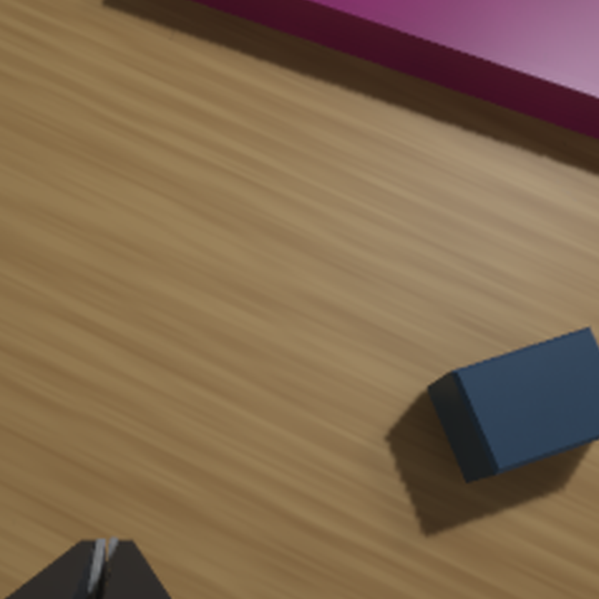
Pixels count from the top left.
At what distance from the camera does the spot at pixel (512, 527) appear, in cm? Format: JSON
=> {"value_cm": 21.9}
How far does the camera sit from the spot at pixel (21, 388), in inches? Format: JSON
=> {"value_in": 8.0}
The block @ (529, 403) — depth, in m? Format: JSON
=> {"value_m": 0.211}
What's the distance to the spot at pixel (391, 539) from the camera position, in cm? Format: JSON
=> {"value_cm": 21.0}
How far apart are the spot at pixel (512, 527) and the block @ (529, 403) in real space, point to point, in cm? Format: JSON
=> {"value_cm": 3.8}
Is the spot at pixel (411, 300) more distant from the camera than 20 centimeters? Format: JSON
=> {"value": true}
